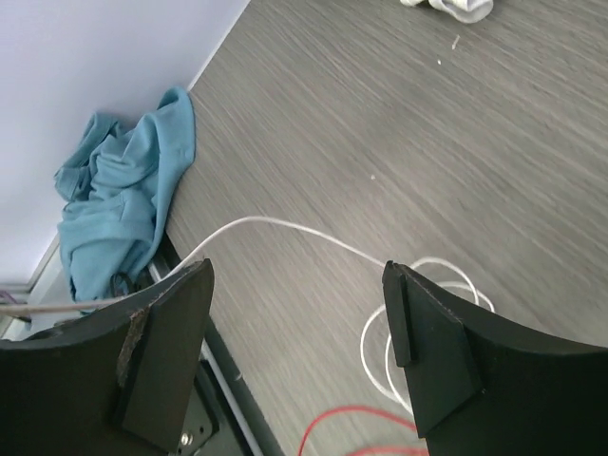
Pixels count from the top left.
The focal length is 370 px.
In terms of depth, which comes first from the camera: the spot at [351, 53] or the spot at [164, 176]? Answer in a sentence. For the spot at [351, 53] versus the spot at [164, 176], closer to the camera is the spot at [351, 53].
In terms of depth, which comes first from the camera: the spot at [443, 269] or the spot at [239, 136]? Answer in a sentence. For the spot at [443, 269] versus the spot at [239, 136], closer to the camera is the spot at [443, 269].
In terms of depth, which comes first from the camera: the spot at [270, 180] or the spot at [472, 45]? Answer in a sentence. For the spot at [270, 180] versus the spot at [472, 45], closer to the camera is the spot at [472, 45].
Distance of the spot at [91, 366] from the lens? Answer in a sentence. From the lens, the spot at [91, 366] is about 0.067 meters away.
What is the distance between the spot at [164, 176] and the spot at [239, 136], measured point to point? Answer in a sentence. As the crow flies, the spot at [164, 176] to the spot at [239, 136] is 0.104 meters.
